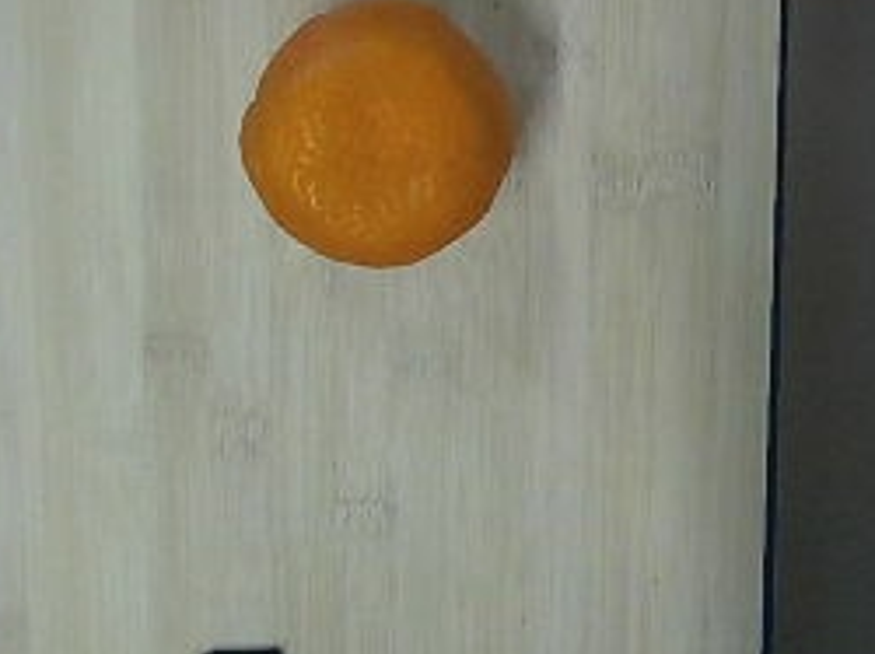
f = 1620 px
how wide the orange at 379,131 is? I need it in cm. 7
